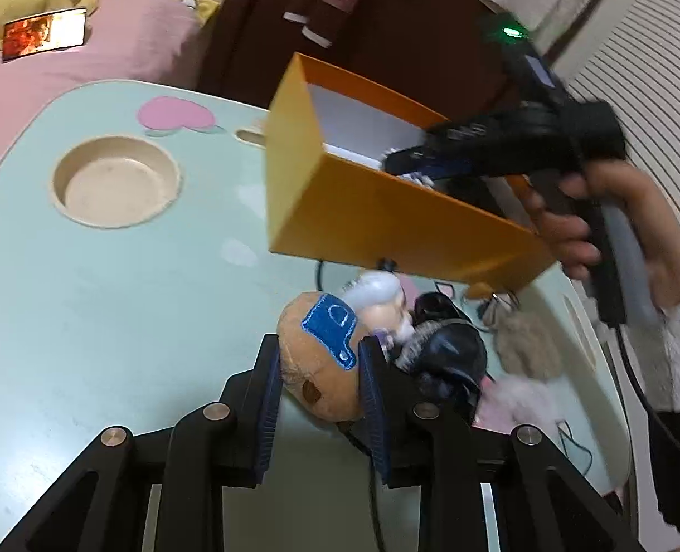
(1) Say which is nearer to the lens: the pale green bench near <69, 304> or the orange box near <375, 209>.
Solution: the pale green bench
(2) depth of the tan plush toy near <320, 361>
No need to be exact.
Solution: 4 inches
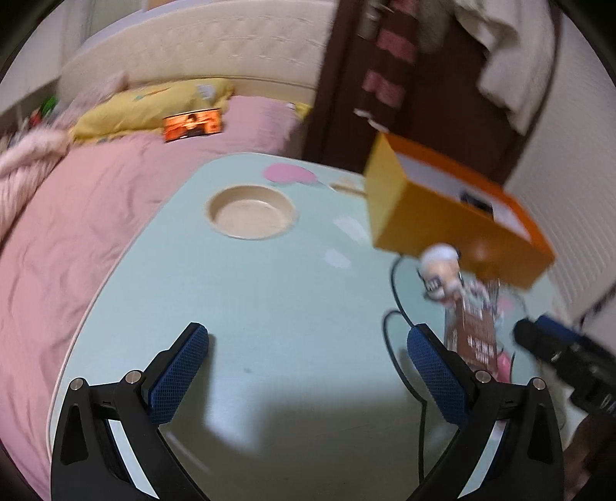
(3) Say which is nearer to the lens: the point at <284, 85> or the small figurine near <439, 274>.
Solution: the small figurine near <439, 274>
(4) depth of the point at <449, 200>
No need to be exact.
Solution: 6 inches
